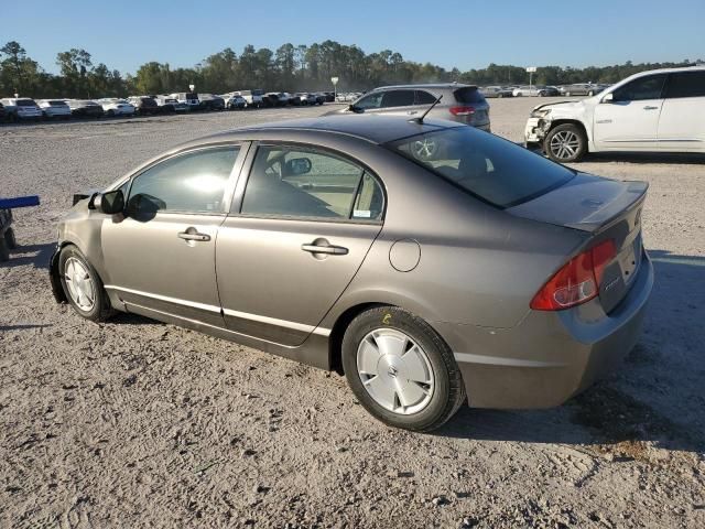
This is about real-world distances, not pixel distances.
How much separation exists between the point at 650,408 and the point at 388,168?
6.20 ft

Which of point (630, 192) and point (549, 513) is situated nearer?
point (549, 513)

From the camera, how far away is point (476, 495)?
257 cm

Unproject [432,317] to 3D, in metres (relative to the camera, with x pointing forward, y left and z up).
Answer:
(2.75, -0.38, -0.25)

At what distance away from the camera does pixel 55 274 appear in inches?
197

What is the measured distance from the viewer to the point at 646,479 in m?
2.59

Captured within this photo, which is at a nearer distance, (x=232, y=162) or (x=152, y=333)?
(x=232, y=162)

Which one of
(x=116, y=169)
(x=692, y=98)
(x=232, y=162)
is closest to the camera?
(x=232, y=162)

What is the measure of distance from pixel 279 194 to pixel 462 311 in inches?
53.9

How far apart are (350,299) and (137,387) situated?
163cm

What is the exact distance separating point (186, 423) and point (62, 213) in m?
6.96

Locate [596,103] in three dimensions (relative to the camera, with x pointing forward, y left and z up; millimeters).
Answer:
(10812, -4535, 3000)

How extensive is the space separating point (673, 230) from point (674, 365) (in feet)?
11.2

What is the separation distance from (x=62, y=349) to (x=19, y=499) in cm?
174

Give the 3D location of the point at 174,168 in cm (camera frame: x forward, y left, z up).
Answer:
(402, 123, 67)

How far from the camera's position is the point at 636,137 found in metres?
10.4

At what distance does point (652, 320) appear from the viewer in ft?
13.5

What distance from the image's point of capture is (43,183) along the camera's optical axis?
12062mm

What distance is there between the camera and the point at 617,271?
2826mm

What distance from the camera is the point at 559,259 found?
2.51 meters

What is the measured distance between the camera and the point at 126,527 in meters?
2.49

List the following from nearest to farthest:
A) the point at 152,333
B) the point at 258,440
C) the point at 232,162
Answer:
the point at 258,440, the point at 232,162, the point at 152,333

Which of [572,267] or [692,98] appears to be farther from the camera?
[692,98]
